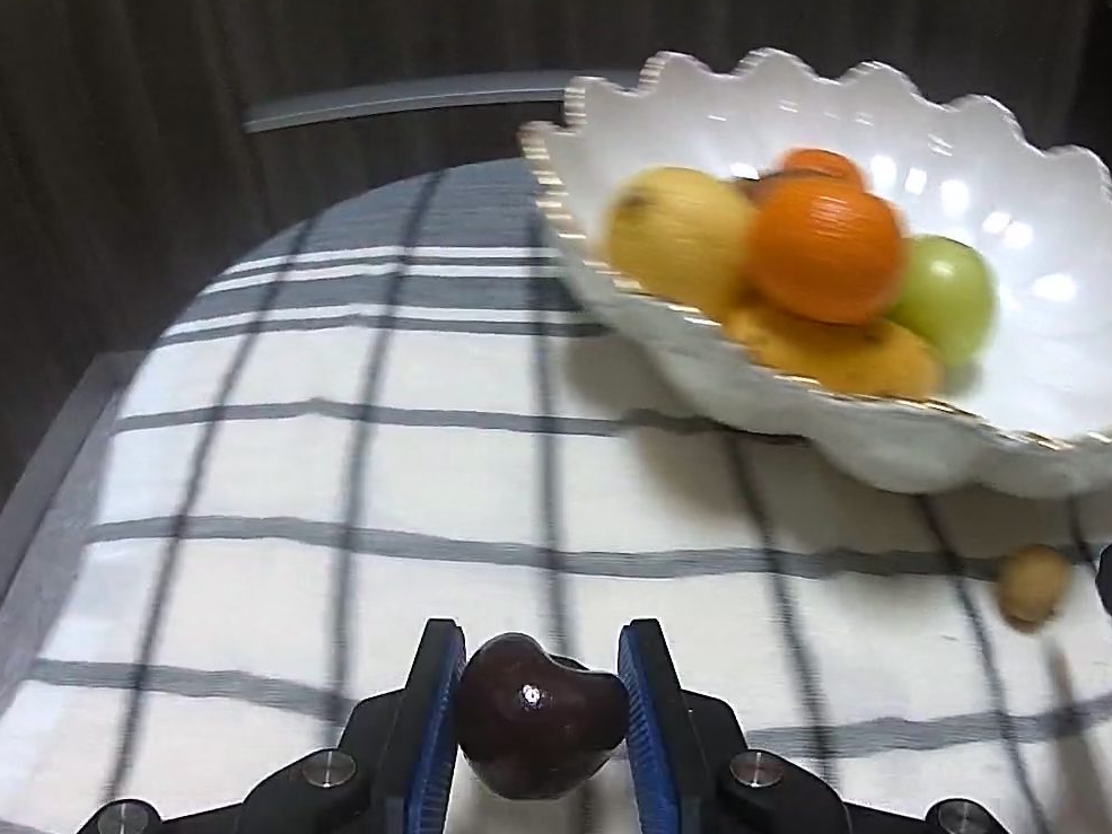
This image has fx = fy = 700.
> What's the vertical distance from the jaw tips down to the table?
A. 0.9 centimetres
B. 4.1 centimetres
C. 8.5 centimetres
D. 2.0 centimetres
B. 4.1 centimetres
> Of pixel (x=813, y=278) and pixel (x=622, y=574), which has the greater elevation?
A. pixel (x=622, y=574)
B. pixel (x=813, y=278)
B. pixel (x=813, y=278)
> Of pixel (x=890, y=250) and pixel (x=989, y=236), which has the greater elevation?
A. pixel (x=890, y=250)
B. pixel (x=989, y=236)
A. pixel (x=890, y=250)
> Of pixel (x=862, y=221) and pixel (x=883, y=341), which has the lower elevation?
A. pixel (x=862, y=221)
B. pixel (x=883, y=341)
B. pixel (x=883, y=341)
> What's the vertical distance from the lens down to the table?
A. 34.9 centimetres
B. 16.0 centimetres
B. 16.0 centimetres
